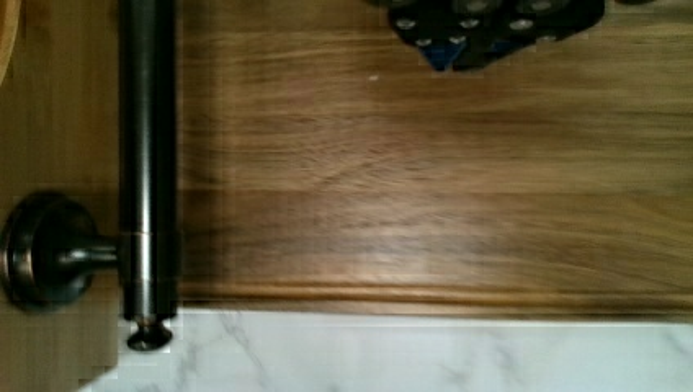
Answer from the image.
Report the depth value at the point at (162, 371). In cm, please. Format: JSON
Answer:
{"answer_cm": 29.4}
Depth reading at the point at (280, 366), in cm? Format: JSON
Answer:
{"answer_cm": 28.6}
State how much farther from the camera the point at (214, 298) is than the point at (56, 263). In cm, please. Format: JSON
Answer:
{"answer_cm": 7.4}
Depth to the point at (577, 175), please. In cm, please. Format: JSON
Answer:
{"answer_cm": 26.1}
